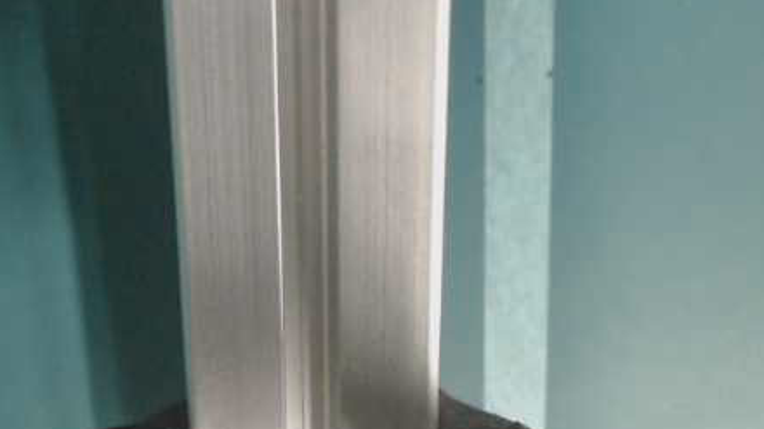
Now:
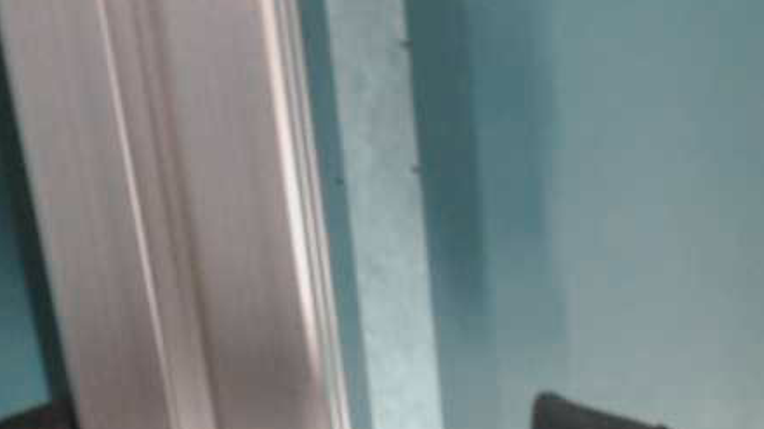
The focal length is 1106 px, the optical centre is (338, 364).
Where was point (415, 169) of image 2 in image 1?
[550, 73]
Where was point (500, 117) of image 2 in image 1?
[633, 30]
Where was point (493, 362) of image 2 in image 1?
[601, 260]
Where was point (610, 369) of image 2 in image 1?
[707, 273]
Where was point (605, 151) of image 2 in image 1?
[725, 70]
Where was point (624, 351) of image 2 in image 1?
[721, 258]
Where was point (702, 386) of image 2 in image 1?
out of view
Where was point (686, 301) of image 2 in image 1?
out of view
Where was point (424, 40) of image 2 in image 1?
out of view
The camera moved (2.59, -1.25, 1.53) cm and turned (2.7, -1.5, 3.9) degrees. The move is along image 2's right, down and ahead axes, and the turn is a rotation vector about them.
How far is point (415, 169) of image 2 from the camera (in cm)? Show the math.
Same point in image 1: (550, 73)
Lens distortion: small
Corrected for the turn = (550, 73) rotated by (-2.7, 1.5, -3.9) degrees = (559, 112)
Parallax in x = 559 - 415 = 144 px
Pixels from centre = 559 - 338 = 221 px
Depth = (focal length * move right - pixels from centre * move ahead) / parallax = (1106 * 2.59 - 221 * 1.53) / 144 = (2864.54 - 338.13) / 144 = 2526.41 / 144 = 17.5 cm
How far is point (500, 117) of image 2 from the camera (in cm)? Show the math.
Same point in image 1: (633, 30)
Lens distortion: small
Corrected for the turn = (633, 30) rotated by (-2.7, 1.5, -3.9) degrees = (638, 64)
Parallax in x = 638 - 500 = 138 px
Pixels from centre = 638 - 338 = 300 px
Depth = (focal length * move right - pixels from centre * move ahead) / parallax = (1106 * 2.59 - 300 * 1.53) / 138 = (2864.54 - 459) / 138 = 2405.54 / 138 = 17.4 cm
